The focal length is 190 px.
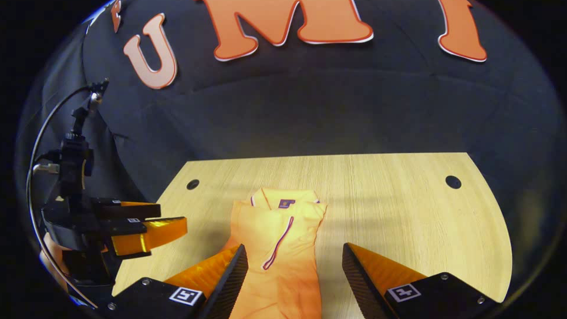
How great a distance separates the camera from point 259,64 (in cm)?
38.9

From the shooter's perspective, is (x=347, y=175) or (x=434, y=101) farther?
(x=347, y=175)

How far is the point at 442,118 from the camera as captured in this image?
357 mm

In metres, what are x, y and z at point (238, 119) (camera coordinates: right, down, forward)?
(-0.138, -0.139, 0.550)

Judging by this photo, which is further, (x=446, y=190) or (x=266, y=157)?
(x=266, y=157)

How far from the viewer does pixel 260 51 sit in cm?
36.0

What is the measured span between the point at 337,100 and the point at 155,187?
92.6 centimetres

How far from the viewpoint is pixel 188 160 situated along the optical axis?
2.605 feet

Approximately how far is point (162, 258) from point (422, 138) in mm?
833

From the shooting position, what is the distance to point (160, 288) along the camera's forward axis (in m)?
0.058

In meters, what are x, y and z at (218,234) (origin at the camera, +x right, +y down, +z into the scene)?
(-0.164, 0.210, 0.414)

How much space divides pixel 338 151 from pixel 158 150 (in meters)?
0.790

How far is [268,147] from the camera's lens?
62.0cm

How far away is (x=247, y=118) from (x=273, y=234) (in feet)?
1.207

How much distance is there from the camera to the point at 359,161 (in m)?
0.533

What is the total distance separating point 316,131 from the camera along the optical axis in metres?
0.523

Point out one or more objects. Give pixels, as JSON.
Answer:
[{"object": "cable", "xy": [34, 148]}]
